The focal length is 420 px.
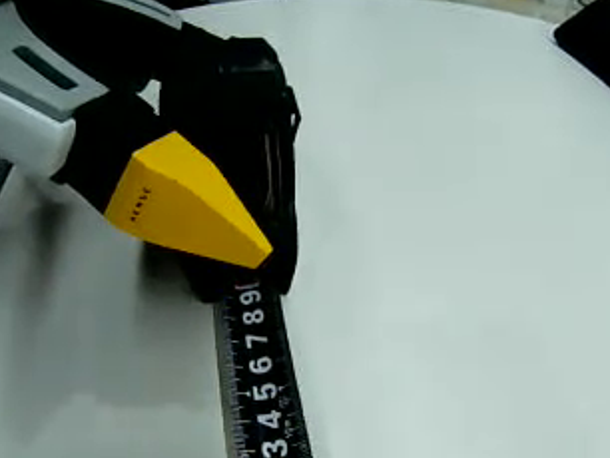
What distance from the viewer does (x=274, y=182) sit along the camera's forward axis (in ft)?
0.503

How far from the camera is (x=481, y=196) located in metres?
0.216

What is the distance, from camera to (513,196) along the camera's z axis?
217 millimetres

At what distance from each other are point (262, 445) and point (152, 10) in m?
0.198

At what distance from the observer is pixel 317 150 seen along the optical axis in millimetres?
238

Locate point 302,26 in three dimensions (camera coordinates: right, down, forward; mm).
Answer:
(-1, -198, 378)

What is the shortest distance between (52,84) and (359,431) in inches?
6.15

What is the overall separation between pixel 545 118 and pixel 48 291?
1.131 ft

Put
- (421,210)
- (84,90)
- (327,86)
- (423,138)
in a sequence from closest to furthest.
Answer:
(84,90) → (421,210) → (423,138) → (327,86)

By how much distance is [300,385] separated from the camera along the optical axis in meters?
0.146

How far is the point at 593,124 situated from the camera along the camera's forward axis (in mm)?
287

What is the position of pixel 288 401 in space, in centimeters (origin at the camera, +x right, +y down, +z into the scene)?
(-0.5, 5.0, 11.7)

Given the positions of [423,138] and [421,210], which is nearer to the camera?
[421,210]

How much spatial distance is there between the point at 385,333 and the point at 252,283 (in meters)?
0.056

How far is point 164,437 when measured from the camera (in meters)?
0.131

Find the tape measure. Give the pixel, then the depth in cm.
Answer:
(258, 391), 11.9 cm

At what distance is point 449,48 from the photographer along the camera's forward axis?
35.4 centimetres

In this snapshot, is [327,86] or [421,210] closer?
[421,210]
